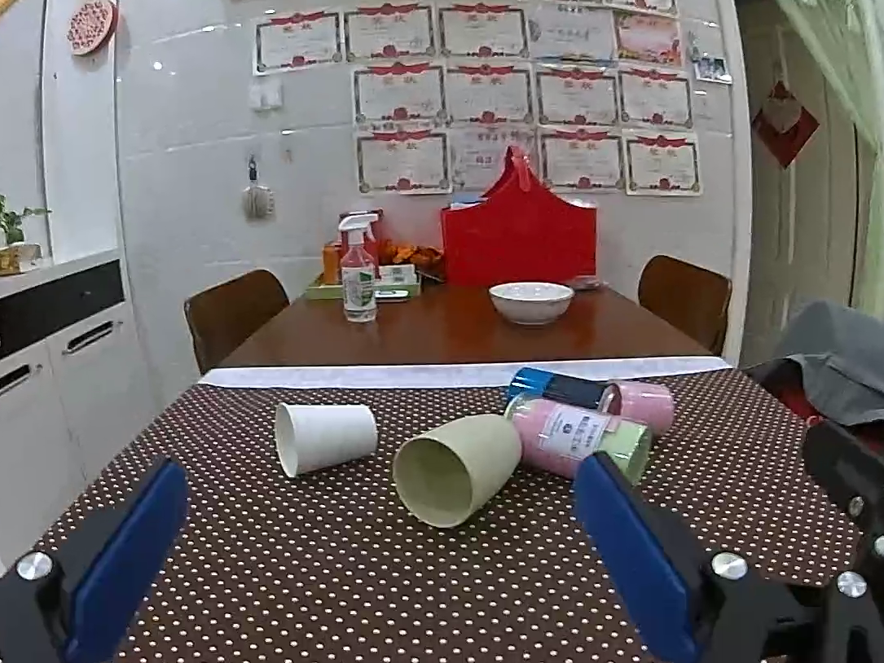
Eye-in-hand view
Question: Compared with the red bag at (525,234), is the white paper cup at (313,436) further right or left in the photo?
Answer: Left.

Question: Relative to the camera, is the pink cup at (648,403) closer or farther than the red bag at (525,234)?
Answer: Closer.

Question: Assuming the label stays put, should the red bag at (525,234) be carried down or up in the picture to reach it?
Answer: Down.

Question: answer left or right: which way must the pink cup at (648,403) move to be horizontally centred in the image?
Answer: Left.

